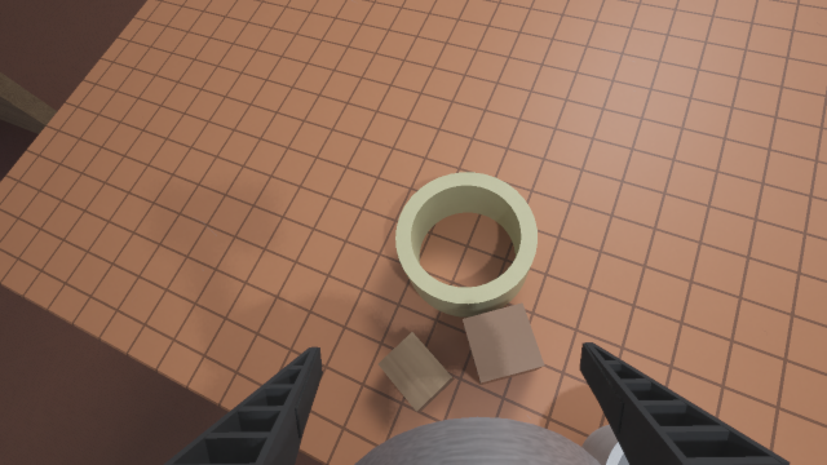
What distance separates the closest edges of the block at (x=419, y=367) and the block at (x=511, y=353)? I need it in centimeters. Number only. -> 1.7
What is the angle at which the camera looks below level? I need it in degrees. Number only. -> 67
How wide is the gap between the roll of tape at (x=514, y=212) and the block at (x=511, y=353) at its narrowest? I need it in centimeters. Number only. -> 0.6
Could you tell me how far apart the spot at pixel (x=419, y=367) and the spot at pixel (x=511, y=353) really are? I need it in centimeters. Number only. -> 6.2
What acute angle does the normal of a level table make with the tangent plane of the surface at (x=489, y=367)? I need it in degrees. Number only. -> 90
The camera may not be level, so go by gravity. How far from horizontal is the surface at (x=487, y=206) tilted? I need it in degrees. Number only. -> 90
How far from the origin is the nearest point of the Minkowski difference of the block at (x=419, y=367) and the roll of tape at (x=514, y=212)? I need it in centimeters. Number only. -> 2.6
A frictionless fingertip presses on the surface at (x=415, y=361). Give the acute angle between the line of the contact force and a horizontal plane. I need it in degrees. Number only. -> 90
